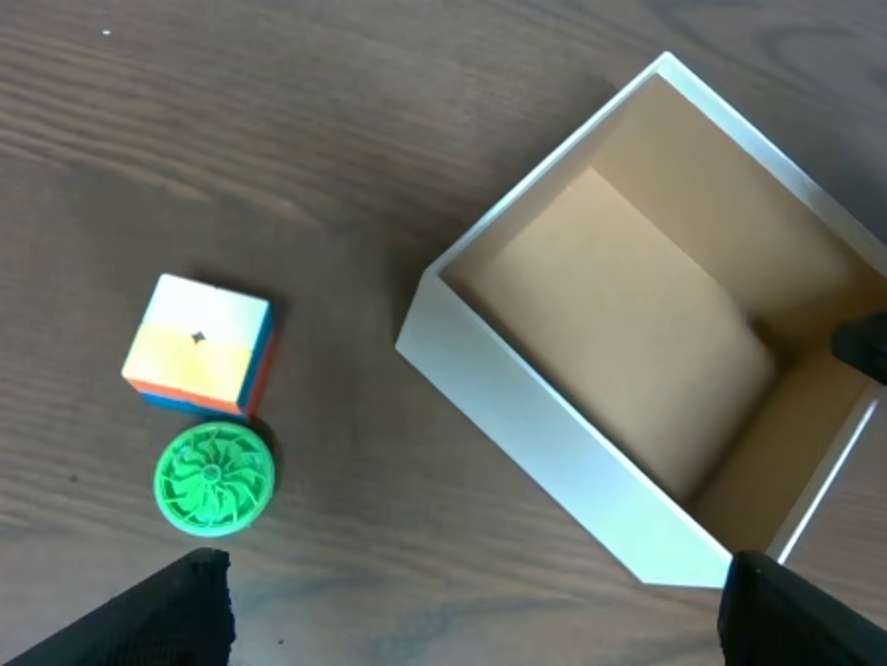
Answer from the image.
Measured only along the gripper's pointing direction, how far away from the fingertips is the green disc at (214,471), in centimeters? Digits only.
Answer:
16.5
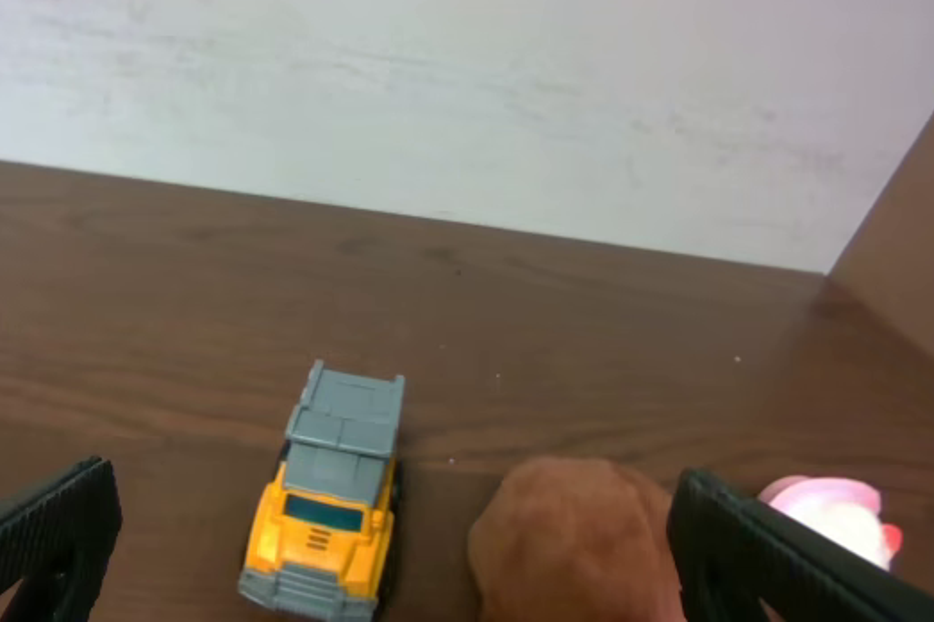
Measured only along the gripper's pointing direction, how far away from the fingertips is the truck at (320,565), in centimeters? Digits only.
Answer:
8.8
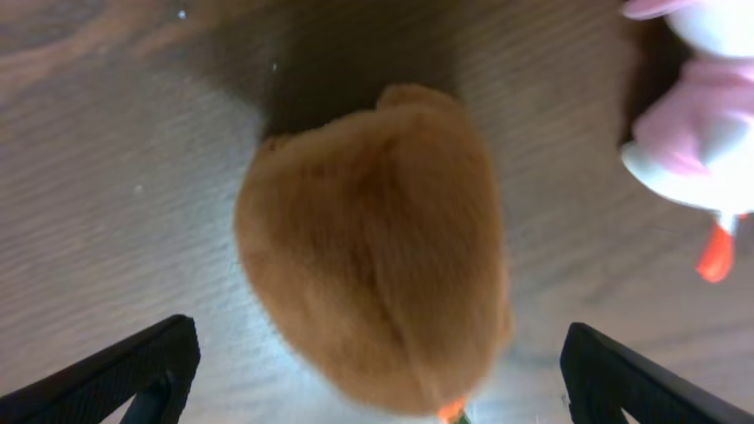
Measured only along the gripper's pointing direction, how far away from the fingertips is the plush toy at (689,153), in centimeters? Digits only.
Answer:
6.4
